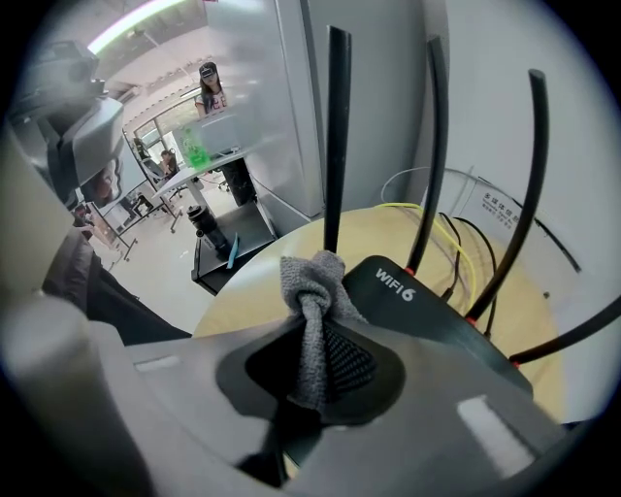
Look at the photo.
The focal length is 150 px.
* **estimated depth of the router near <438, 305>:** 10.0 centimetres
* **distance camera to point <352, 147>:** 28.7 centimetres
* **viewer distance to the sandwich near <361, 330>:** No sandwich visible
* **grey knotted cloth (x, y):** <311, 286>
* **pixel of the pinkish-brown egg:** Not in frame
